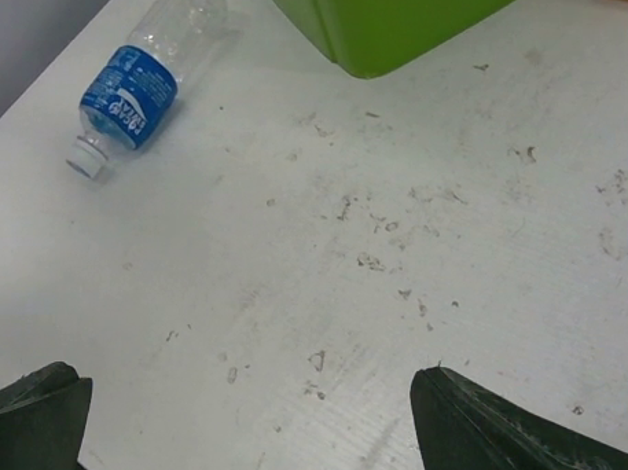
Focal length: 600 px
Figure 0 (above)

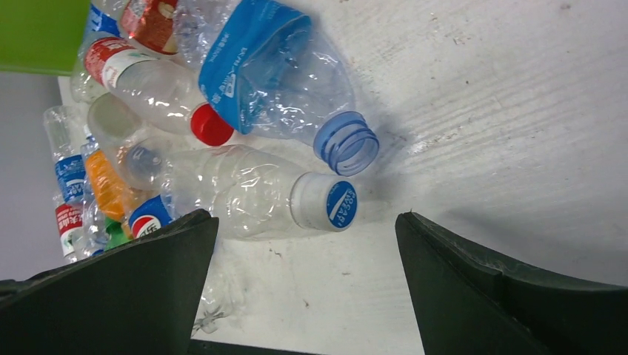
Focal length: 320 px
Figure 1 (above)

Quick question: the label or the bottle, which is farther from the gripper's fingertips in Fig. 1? bottle
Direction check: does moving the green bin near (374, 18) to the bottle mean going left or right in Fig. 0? left
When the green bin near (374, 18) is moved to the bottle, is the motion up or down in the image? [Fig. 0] down
